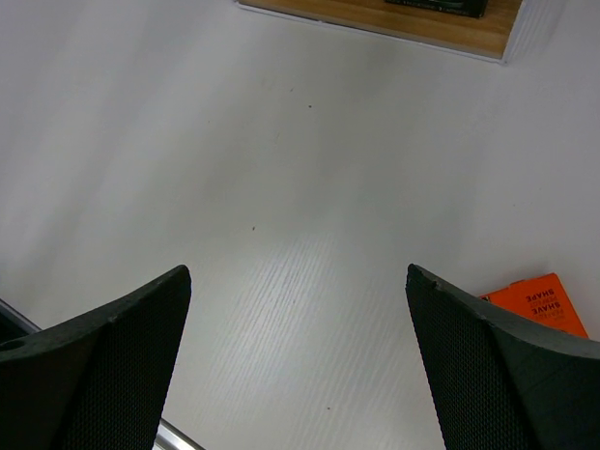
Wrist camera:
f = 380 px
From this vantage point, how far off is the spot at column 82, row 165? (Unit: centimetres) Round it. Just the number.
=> 46
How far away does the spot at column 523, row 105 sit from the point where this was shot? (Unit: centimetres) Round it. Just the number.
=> 33
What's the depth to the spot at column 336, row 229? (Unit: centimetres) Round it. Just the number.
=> 36
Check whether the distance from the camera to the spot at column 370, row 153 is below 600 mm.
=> yes
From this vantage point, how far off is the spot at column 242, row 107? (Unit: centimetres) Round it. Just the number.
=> 41
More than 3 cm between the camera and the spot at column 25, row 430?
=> yes
